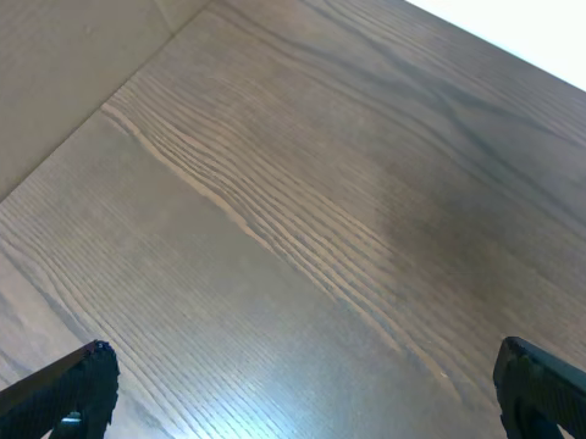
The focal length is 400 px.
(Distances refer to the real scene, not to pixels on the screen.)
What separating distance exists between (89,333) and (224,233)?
169mm

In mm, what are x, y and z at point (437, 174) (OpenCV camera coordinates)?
(153, -47, 419)

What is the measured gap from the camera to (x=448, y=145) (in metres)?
0.428

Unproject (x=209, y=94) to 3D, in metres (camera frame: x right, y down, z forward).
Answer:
(-0.102, -0.153, 0.485)

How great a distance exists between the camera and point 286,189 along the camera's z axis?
43.2cm

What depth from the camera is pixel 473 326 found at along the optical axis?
0.366 meters

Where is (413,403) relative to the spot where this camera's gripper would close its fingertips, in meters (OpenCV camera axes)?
(0.107, 0.130, 0.255)

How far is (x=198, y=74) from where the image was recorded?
49.6 cm

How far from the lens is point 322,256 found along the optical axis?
0.403m

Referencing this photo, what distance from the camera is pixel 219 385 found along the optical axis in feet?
1.224

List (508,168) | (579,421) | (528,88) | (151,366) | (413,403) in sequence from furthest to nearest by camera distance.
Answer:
(528,88)
(508,168)
(151,366)
(413,403)
(579,421)

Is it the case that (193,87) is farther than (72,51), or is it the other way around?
(193,87)

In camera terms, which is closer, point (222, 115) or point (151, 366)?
point (151, 366)

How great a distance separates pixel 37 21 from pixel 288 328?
15.42 inches

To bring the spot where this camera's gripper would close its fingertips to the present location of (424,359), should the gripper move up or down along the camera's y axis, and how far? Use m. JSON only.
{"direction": "down", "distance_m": 0.095}

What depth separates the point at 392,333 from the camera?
14.63 inches

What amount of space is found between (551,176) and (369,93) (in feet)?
0.699

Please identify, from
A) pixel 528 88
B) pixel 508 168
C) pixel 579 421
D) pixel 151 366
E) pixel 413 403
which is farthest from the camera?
pixel 528 88

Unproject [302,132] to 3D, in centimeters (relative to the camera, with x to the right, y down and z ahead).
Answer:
(1.0, -10.0, 45.3)

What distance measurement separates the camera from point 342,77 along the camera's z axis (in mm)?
472

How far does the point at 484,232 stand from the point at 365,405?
203mm

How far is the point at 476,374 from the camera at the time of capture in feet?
1.155

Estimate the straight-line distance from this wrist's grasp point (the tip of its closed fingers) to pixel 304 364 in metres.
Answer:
0.295

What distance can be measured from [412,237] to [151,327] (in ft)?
0.909

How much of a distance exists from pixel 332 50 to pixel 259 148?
158 mm

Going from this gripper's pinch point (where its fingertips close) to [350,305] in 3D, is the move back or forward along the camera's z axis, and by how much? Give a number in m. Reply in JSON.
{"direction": "forward", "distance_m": 0.289}

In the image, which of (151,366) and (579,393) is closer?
(579,393)
